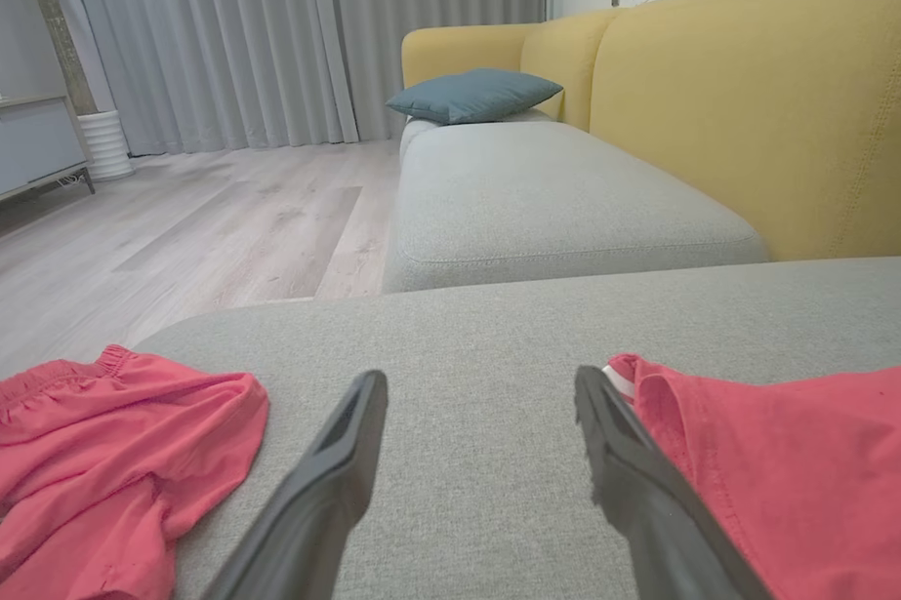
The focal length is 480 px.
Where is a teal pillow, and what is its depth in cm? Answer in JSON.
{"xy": [480, 95], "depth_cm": 159.8}
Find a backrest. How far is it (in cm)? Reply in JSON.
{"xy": [849, 95], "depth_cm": 57.4}
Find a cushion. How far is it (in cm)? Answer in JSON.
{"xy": [484, 585], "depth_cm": 21.0}
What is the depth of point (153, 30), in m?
3.052
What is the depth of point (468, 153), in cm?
108.4
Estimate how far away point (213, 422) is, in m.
0.264
